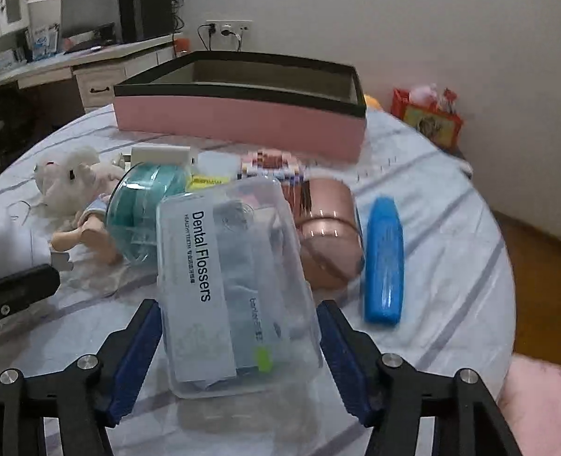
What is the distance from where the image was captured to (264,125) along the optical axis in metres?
0.266

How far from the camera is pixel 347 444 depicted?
0.311 ft

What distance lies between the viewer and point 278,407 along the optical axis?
106mm

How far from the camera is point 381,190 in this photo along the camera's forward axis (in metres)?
0.237

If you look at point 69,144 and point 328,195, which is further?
point 69,144

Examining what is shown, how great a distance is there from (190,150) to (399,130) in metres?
0.281

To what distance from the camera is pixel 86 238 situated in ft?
0.431

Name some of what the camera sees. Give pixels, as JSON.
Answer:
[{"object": "clear floss box", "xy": [234, 285]}]

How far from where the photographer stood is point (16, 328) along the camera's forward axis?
0.102 m

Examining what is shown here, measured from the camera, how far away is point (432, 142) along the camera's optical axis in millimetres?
1143

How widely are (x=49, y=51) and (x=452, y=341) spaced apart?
7.857ft

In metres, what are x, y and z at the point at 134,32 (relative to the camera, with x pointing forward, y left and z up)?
(0.941, 0.608, 0.881)

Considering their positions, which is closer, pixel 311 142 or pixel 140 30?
pixel 311 142

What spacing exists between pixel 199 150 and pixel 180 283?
0.191m

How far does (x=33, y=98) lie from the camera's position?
1.527 m

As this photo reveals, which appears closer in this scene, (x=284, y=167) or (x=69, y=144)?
(x=284, y=167)

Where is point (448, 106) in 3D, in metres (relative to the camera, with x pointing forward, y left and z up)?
(1.125, -0.823, 0.569)
